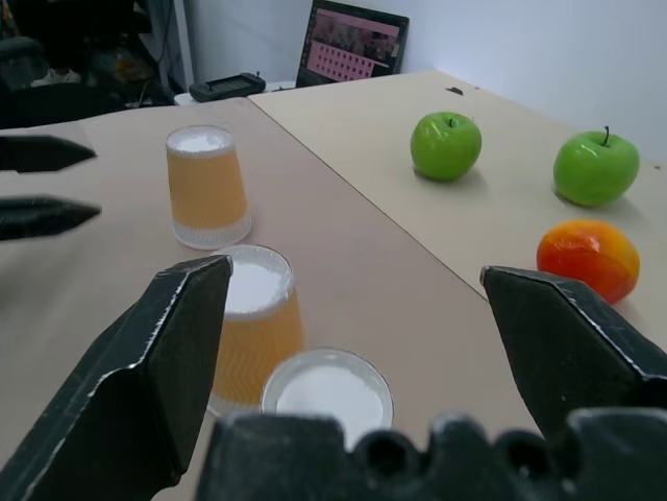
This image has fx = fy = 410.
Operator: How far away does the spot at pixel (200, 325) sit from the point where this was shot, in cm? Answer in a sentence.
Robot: The spot at pixel (200, 325) has a depth from the camera of 7.8 cm.
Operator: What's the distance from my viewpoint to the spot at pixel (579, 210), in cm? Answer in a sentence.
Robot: The spot at pixel (579, 210) has a depth from the camera of 45.3 cm.
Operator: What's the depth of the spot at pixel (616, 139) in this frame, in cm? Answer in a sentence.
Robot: Seen from the camera, the spot at pixel (616, 139) lies at a depth of 42.1 cm.
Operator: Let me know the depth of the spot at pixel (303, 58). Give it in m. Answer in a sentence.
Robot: The distance between the lens and the spot at pixel (303, 58) is 1.065 m.
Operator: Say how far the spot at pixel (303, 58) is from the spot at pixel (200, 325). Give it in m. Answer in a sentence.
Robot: The actual distance between the spot at pixel (303, 58) and the spot at pixel (200, 325) is close to 1.111 m.
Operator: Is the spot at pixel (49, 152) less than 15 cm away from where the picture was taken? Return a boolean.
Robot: false
